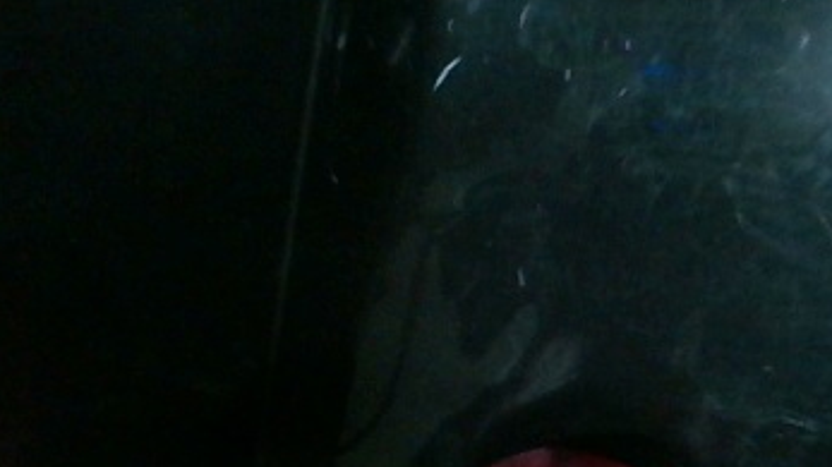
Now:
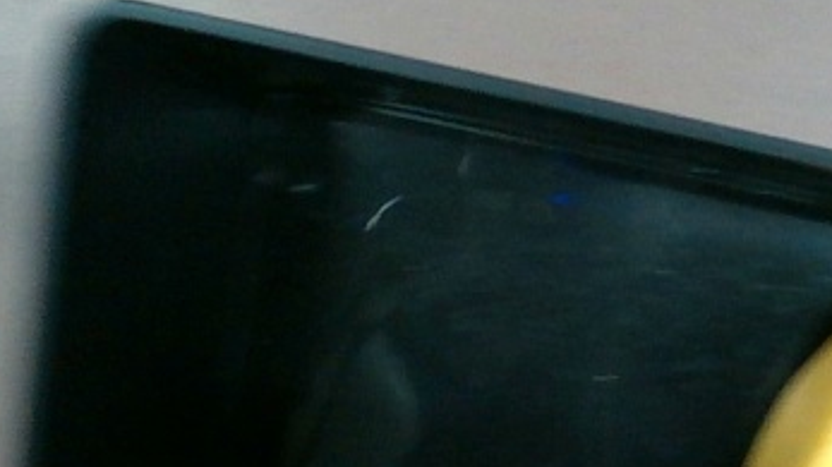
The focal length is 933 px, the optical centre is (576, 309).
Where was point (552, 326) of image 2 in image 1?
[775, 180]
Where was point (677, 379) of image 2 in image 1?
out of view
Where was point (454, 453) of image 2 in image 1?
[617, 354]
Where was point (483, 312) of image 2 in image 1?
[674, 153]
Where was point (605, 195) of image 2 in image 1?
out of view
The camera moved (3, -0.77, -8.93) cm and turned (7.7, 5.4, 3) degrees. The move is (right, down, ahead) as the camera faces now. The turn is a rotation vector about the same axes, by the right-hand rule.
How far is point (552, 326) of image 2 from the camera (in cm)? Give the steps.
Match in image 1: (775, 180)
Lens distortion: small
With the camera's turn undone = (775, 180) rotated by (-7.7, -5.4, -3) degrees = (679, 300)
Disparity in x = 679 - 552 = 127 px
Pixels from centre = 679 - 576 = 103 px
Depth = (focal length * move right - pixels from centre * move ahead) / disparity = (933 * 3 - 103 * (-8.93)) / 127 = (2799 - (-919.79)) / 127 = 3718.79 / 127 = 29.3 cm
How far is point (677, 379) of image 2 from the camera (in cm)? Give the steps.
Match in image 1: out of view, so can't triangulate
Depth by eye: about 29.4 cm
